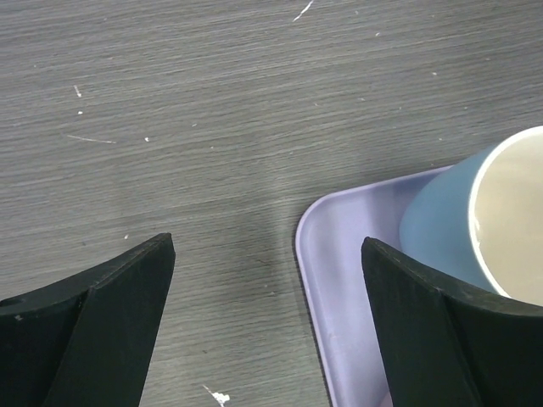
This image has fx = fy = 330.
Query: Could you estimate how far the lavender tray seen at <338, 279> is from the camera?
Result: 0.229 meters.
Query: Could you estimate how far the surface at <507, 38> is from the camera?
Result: 0.259 meters.
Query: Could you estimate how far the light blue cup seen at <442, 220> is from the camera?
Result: 0.156 meters.
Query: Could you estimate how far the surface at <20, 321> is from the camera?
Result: 0.058 meters.
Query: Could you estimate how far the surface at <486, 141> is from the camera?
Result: 0.246 meters.
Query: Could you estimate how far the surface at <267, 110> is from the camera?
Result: 0.249 meters.
